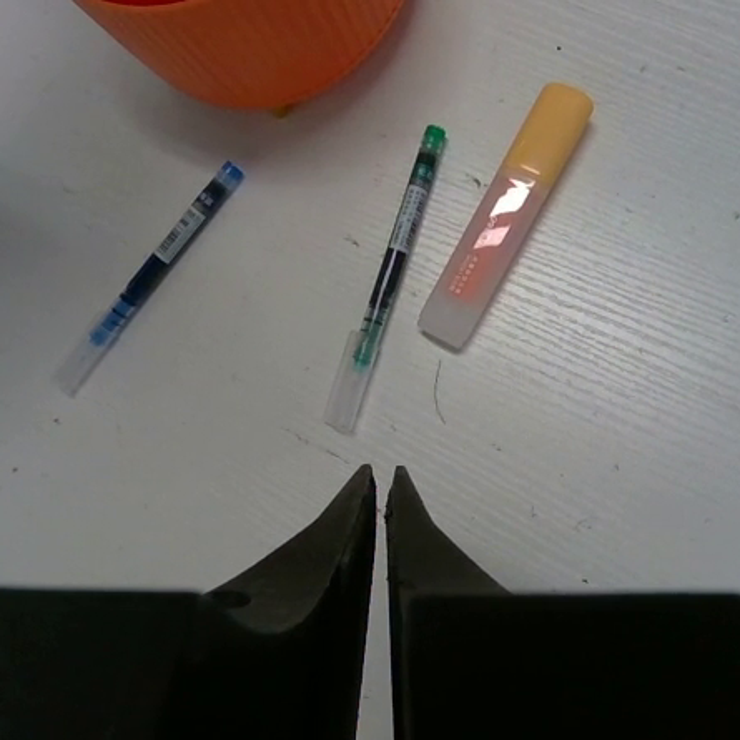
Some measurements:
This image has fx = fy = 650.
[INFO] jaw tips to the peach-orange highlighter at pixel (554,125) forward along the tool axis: 0.180 metres
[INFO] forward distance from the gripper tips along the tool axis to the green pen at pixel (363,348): 0.122 metres
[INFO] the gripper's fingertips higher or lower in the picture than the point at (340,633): Higher
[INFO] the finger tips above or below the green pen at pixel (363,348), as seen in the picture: Below
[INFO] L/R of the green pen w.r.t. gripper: Left
